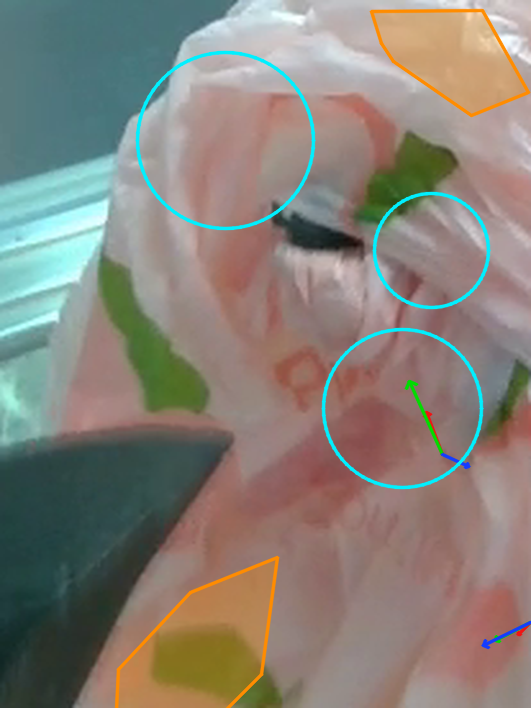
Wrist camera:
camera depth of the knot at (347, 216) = 16 cm
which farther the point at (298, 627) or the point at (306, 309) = the point at (298, 627)
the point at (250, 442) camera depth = 20 cm
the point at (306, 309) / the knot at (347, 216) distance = 2 cm
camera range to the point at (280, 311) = 17 cm
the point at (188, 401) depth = 20 cm
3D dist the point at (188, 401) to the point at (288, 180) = 6 cm
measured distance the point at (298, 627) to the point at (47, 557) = 12 cm
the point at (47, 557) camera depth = 10 cm
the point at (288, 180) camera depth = 16 cm
